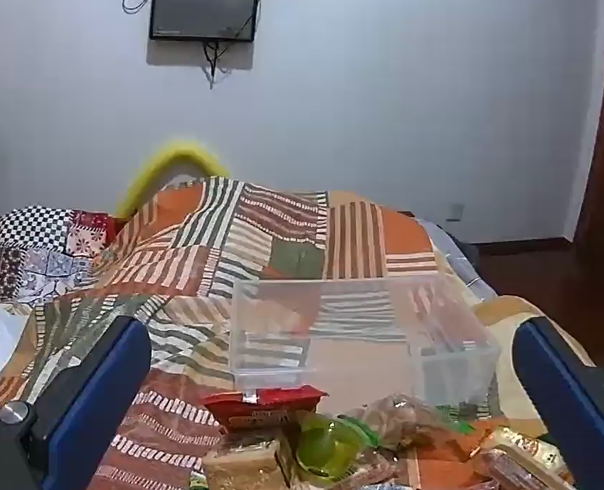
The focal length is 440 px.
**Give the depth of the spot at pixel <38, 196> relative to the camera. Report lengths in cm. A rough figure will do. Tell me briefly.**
The spot at pixel <38, 196> is at a depth of 155 cm.

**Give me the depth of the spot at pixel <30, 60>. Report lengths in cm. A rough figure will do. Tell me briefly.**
The spot at pixel <30, 60> sits 134 cm from the camera.

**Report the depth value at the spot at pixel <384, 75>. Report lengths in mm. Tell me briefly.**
The distance between the lens and the spot at pixel <384, 75> is 1662 mm.

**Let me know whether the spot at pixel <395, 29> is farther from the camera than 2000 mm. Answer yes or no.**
No

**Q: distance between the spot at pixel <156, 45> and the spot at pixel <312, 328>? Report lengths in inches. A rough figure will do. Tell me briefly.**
The distance from the spot at pixel <156, 45> to the spot at pixel <312, 328> is 53 in.

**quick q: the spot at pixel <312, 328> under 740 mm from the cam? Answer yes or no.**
Yes

